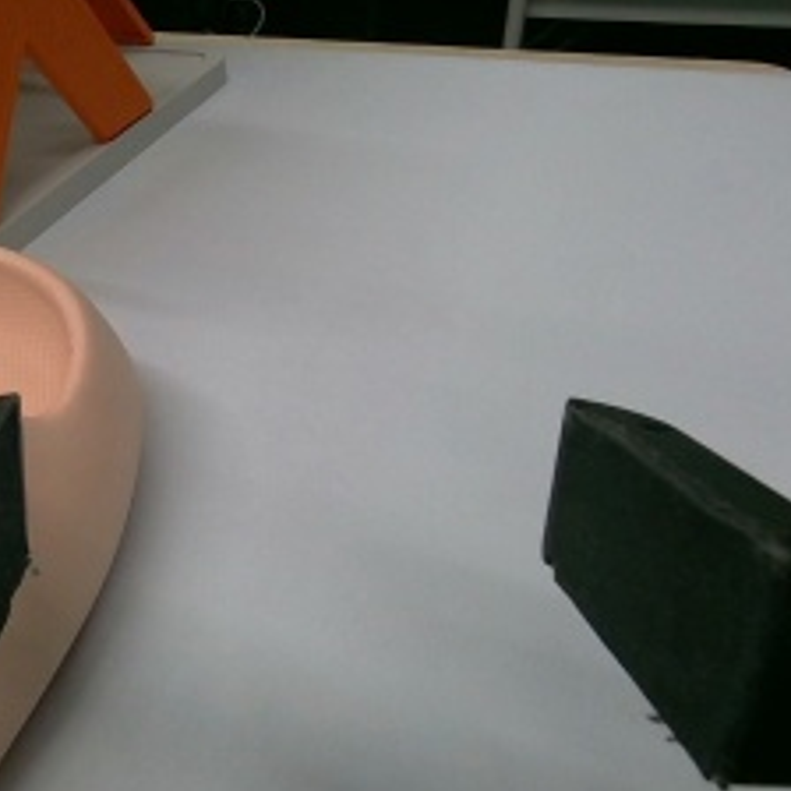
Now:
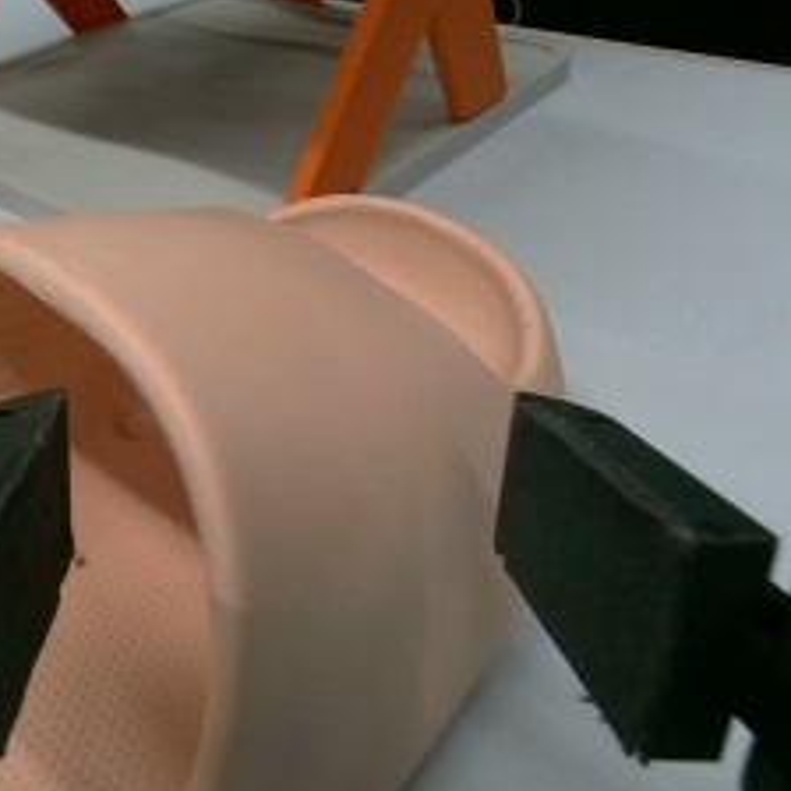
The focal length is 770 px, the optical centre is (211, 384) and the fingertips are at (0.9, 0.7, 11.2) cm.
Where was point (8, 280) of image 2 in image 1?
out of view
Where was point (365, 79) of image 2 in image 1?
out of view
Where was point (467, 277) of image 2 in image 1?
[37, 307]
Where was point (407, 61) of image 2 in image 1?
[10, 93]
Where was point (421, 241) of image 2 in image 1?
out of view
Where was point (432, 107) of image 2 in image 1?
[83, 128]
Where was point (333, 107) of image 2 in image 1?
out of view
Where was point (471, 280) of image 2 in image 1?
[40, 310]
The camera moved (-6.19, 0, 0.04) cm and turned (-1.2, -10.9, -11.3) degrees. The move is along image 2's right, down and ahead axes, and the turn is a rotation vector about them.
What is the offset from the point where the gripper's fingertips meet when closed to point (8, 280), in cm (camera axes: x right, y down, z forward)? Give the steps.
Match in image 1: out of view, so can't triangulate
Depth ≈ 13.0 cm
Right of the camera = (x − centre x) × depth ÷ focal length = (8 − 211) × 13.0 ÷ 770 = -3.4 cm
Down from the camera = (y − centre y) × depth ÷ focal length = (280 − 384) × 13.0 ÷ 770 = -1.8 cm
Offset = (right, down, depth) − fingertips = (-3.4, -1.8, 13.0) − (0.9, 0.7, 11.2) = (-4.3, -2.5, 1.8) cm
Would the fingertips close on that exact spot? no
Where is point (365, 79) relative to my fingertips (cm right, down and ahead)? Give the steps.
Match in image 1: out of view, so can't triangulate
Depth ≈ 23.6 cm
Right of the camera = (x − centre x) × depth ÷ focal length = (365 − 211) × 23.6 ÷ 770 = 4.7 cm
Down from the camera = (y − centre y) × depth ÷ focal length = (79 − 384) × 23.6 ÷ 770 = -9.3 cm
Offset = (right, down, depth) − fingertips = (4.7, -9.3, 23.6) − (0.9, 0.7, 11.2) = (3.8, -10.0, 12.4) cm
Would the fingertips close on that exact spot? no
